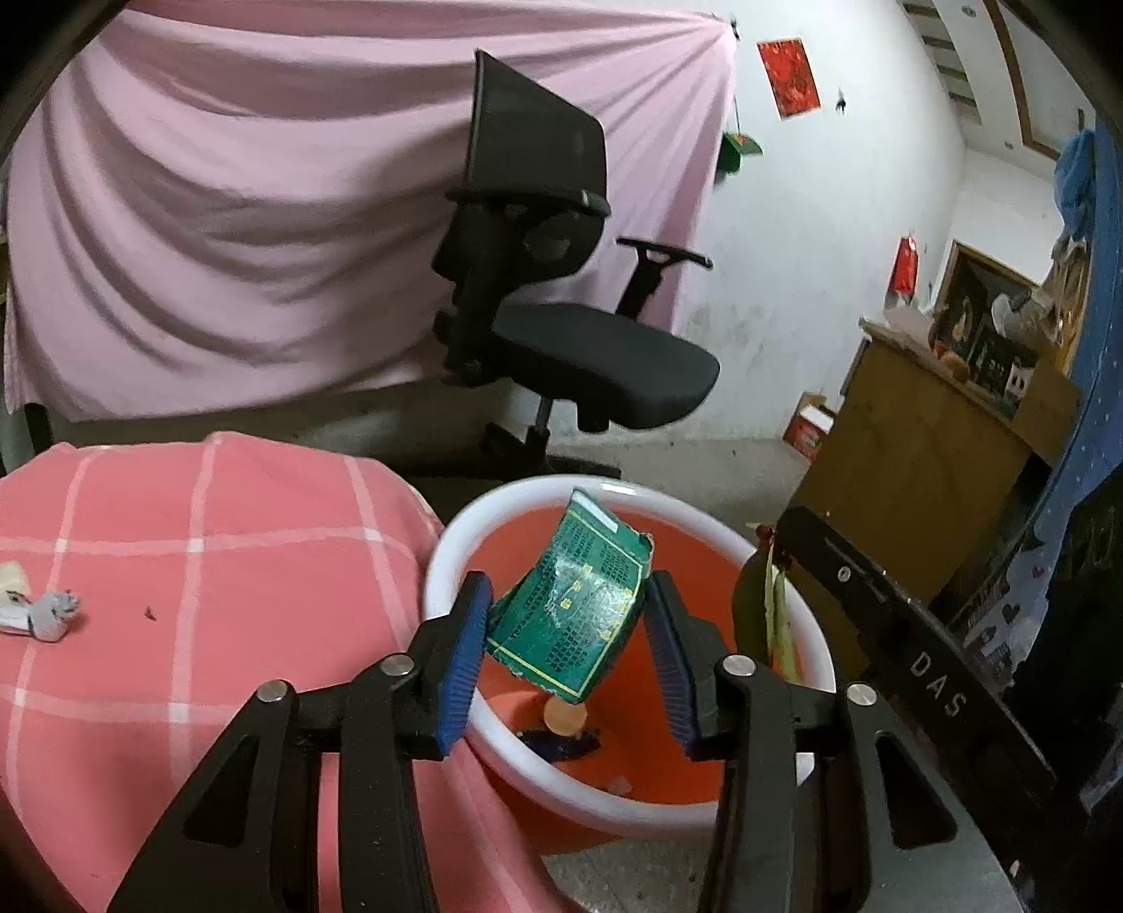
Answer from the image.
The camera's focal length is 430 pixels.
(1) Work out how far the white-rimmed red basin seen at x=702, y=541 is from the crumpled green packet seen at x=580, y=612. Reply in plain English.
Solution: Estimated: 0.278 meters.
(2) The crumpled green packet seen at x=580, y=612 less wide than 0.05 meters? Return a boolean.
Solution: true
(3) The crumpled green packet seen at x=580, y=612 is how far from the camera? Reply in plain English.
Solution: Depth: 0.104 meters.
(4) Compute the depth of the white-rimmed red basin seen at x=702, y=541 in camera coordinates. Reply in plain English.
Solution: Maybe 0.355 meters.
